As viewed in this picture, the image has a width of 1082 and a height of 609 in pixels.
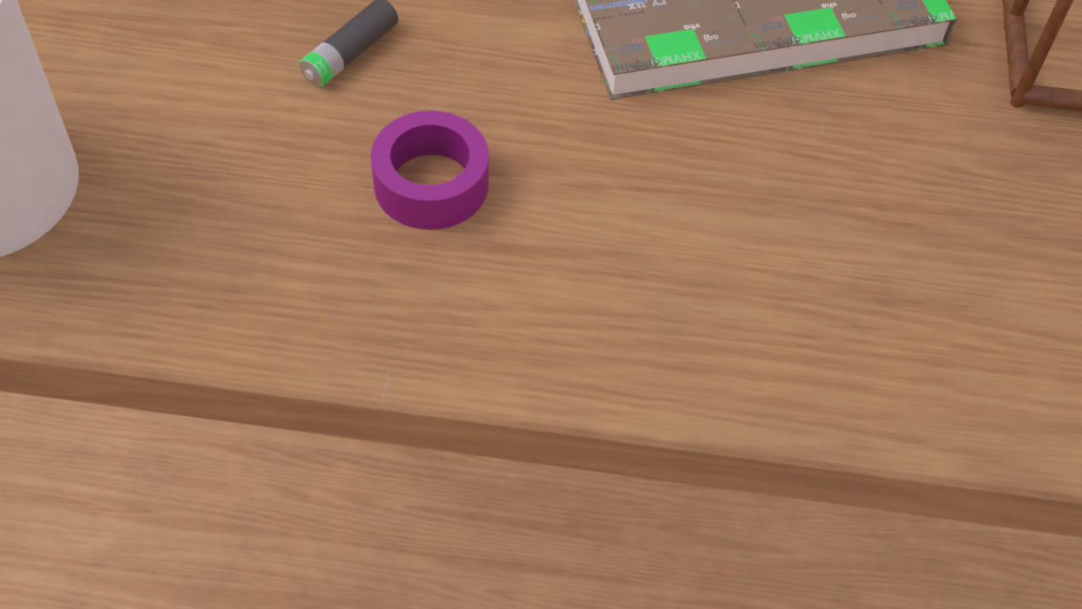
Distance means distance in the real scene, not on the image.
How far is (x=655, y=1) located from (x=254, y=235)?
20.7 centimetres

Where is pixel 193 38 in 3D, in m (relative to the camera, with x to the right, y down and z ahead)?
(-0.155, -0.119, 0.610)

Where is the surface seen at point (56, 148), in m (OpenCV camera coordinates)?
(-0.189, -0.061, 0.534)

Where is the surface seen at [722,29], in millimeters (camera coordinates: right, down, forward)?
(80, -121, 602)

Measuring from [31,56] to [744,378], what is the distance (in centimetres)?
29.1

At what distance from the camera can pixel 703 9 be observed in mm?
608

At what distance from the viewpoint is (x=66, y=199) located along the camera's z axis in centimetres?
55.1

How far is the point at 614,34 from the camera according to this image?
1.961ft

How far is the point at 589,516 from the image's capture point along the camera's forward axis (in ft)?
4.440

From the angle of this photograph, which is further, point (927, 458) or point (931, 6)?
point (931, 6)

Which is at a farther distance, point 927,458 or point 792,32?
point 792,32

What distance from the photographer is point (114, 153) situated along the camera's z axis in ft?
1.875

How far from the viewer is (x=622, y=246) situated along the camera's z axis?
55.3 centimetres

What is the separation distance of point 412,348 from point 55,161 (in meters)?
0.159

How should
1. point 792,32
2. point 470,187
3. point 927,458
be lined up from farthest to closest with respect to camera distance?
1. point 792,32
2. point 470,187
3. point 927,458

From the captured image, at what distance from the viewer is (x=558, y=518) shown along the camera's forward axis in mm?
1351

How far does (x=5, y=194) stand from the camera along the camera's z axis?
1.698 ft

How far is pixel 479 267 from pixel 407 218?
36 mm

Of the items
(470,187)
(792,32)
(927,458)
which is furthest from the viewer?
(792,32)

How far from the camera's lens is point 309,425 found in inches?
20.76

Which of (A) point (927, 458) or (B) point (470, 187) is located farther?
(B) point (470, 187)

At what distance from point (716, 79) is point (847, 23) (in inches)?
2.49

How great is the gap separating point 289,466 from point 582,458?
901mm
